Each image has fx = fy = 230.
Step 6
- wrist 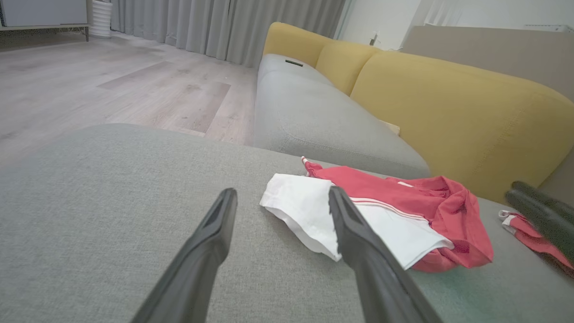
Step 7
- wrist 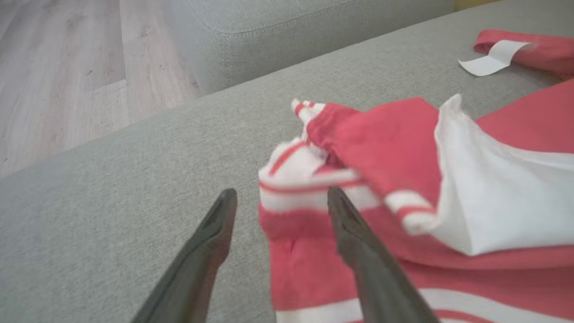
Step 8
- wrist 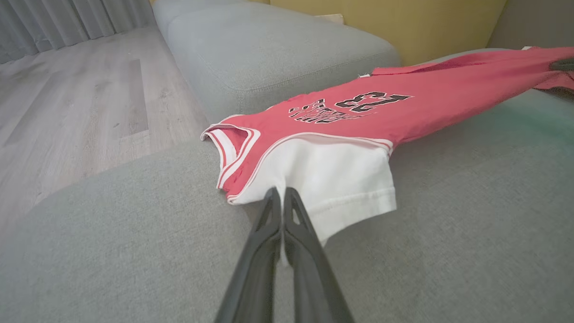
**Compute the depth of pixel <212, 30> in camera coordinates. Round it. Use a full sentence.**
Pixel <212, 30> is at a depth of 87cm.

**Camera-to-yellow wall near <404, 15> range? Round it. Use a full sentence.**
The z-distance from the camera to the yellow wall near <404, 15> is 72cm.

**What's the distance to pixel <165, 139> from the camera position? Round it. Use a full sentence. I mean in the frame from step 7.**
Seen from the camera, pixel <165, 139> lies at a depth of 19cm.

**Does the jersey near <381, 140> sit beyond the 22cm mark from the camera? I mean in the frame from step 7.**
no

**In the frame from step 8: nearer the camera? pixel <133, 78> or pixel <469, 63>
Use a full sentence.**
Looking at pixel <133, 78> and pixel <469, 63>, the camera sits closer to pixel <469, 63>.

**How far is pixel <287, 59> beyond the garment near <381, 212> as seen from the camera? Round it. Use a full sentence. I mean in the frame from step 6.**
The front-to-back separation from the garment near <381, 212> back to pixel <287, 59> is 174cm.

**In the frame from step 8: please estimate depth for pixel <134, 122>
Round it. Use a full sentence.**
The camera is separated from pixel <134, 122> by 112cm.

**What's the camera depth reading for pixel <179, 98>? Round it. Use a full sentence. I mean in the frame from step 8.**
The distance from the camera to pixel <179, 98> is 129cm.

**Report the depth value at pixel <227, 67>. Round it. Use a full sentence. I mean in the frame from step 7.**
The distance from the camera to pixel <227, 67> is 40cm.

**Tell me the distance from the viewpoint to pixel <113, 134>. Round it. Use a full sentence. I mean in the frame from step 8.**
The depth of pixel <113, 134> is 106cm.

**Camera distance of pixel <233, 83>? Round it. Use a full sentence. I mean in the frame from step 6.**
The camera sees pixel <233, 83> at a depth of 237cm.

